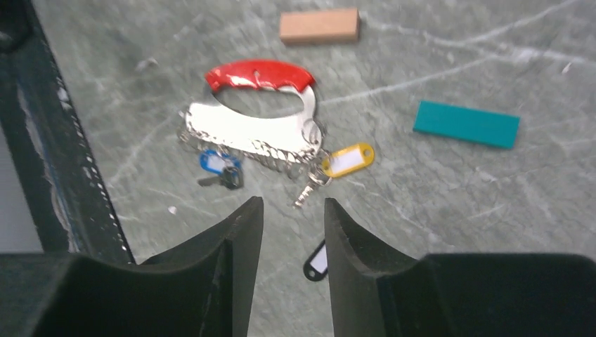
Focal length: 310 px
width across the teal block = 2.5 cm
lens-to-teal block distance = 24.1 cm
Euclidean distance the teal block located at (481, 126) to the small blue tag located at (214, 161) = 25.0 cm
